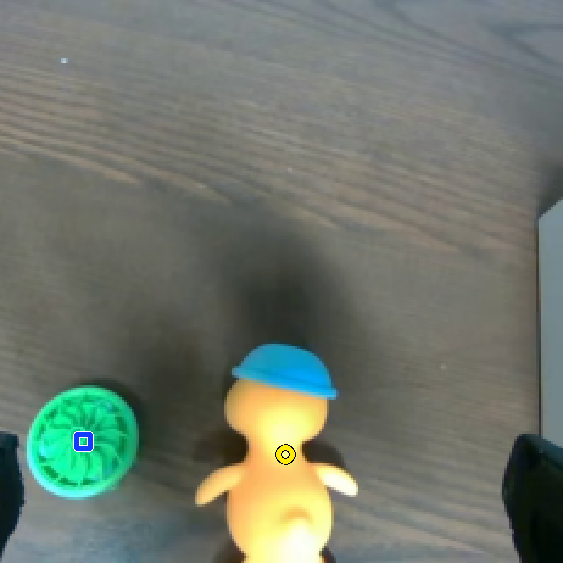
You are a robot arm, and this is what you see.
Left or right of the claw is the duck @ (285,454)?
right
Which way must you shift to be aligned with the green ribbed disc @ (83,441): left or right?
left
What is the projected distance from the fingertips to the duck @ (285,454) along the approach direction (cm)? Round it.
approximately 11 cm
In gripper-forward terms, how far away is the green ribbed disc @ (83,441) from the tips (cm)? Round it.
approximately 11 cm
